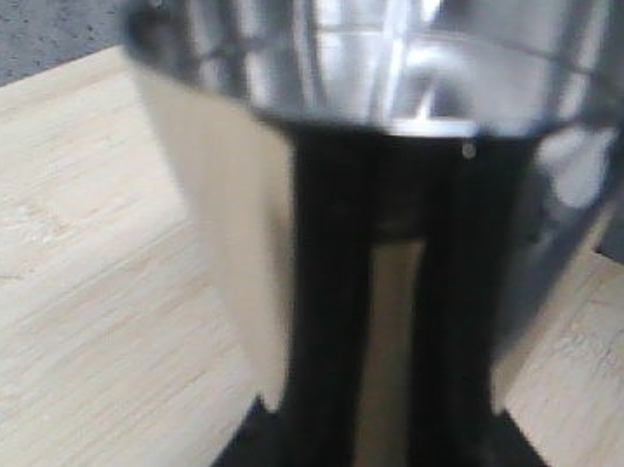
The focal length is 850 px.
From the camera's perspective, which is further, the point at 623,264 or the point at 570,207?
the point at 623,264

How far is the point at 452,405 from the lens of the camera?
0.084 m

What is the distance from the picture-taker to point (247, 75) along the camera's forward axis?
0.438 feet

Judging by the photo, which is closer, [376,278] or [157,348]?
[376,278]

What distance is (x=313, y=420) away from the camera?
0.084m

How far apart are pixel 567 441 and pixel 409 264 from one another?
148mm

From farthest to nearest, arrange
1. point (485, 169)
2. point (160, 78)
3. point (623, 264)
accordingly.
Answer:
point (623, 264), point (160, 78), point (485, 169)

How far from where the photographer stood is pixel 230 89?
0.424 feet

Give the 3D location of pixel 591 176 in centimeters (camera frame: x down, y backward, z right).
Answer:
(-1.3, -19.4, 6.5)

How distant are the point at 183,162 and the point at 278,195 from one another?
0.026 m

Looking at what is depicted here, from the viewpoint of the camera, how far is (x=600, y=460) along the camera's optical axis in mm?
200

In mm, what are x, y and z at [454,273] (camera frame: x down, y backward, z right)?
(3, -73, 12)

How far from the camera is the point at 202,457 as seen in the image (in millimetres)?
191

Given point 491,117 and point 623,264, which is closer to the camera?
point 491,117

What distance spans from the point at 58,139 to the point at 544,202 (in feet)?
0.591

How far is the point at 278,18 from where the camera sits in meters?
0.135

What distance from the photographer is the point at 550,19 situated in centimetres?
13.4

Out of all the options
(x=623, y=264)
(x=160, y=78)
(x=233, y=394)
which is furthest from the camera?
(x=623, y=264)

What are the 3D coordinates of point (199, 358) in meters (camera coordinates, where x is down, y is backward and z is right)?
(0.030, -0.213, -0.027)

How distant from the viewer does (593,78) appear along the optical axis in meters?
0.142

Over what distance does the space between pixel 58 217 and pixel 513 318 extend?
0.538 feet

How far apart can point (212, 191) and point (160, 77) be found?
0.052m

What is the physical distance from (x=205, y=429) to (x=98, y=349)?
0.115 ft
